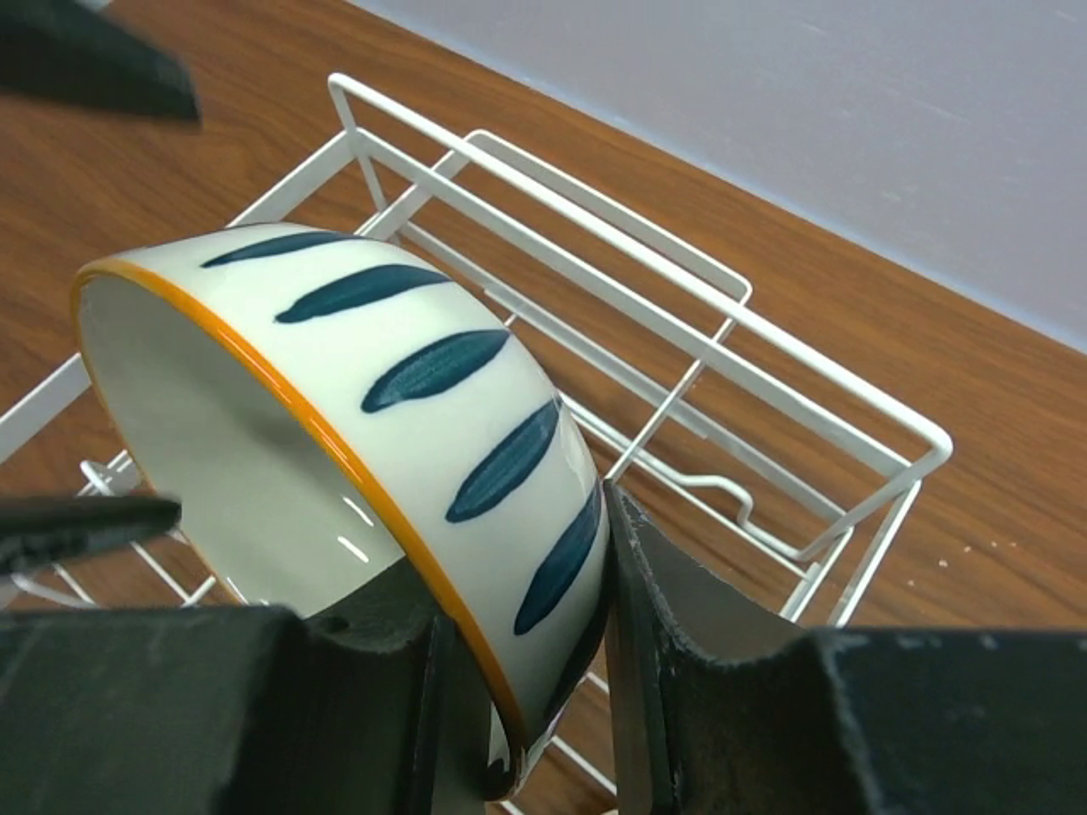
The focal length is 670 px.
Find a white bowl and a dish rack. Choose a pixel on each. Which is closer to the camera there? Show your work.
White bowl: pixel (342, 416), depth ≈ 7.6 cm
Dish rack: pixel (658, 262), depth ≈ 20.5 cm
Depths: 7.6 < 20.5
Closer to the camera: white bowl
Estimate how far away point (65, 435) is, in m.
0.349
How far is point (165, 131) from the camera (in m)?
0.438
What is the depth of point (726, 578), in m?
0.305
